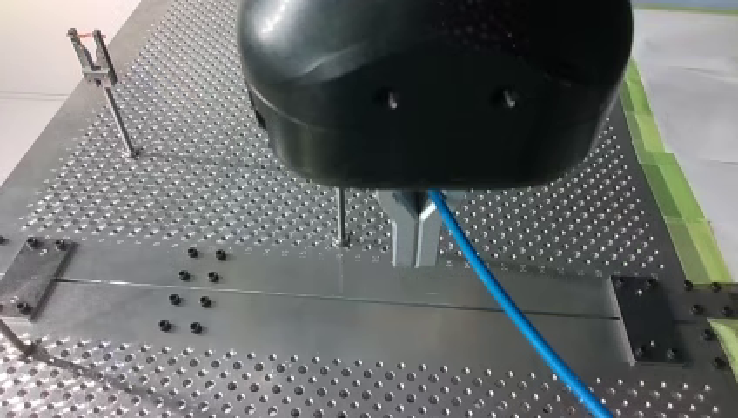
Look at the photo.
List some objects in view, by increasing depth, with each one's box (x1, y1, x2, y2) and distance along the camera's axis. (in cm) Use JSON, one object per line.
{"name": "metal post", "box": [0, 319, 35, 355], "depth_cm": 46.3}
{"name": "black metal bracket", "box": [609, 277, 689, 366], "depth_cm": 51.7}
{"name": "metal post", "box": [336, 188, 348, 247], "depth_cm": 58.6}

